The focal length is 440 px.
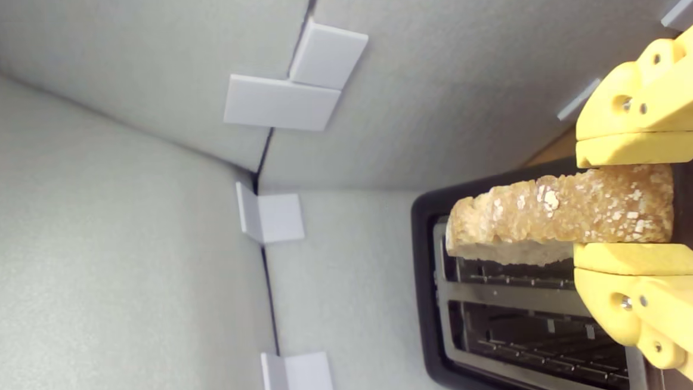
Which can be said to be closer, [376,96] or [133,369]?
[133,369]

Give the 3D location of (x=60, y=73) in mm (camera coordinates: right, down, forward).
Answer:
(-270, -115, 415)

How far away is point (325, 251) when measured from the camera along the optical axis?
2.064 feet

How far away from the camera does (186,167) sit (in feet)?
1.707

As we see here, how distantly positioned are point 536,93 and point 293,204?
14.00 inches

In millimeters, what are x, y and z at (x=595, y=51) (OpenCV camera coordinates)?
(282, -162, 514)

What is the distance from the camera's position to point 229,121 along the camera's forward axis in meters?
0.510

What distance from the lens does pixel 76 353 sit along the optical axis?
323 millimetres

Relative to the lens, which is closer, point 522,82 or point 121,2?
point 121,2

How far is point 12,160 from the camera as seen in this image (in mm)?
369

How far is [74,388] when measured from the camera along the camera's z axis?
1.009 feet

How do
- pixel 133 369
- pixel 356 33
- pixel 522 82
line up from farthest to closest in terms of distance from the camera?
pixel 522 82 → pixel 356 33 → pixel 133 369

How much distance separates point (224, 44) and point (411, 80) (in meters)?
0.209

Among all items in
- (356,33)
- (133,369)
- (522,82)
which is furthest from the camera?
(522,82)

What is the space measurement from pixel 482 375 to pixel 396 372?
132 mm

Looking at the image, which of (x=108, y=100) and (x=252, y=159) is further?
(x=252, y=159)

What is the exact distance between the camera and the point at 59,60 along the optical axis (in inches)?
15.91

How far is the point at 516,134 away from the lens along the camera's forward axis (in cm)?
63.4

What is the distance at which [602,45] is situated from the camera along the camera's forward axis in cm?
50.6

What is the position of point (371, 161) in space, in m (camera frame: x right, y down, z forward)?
(0.036, -0.049, 0.635)

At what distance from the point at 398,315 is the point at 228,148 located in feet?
1.053

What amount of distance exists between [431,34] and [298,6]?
14.0 cm

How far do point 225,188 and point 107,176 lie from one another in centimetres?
15.7
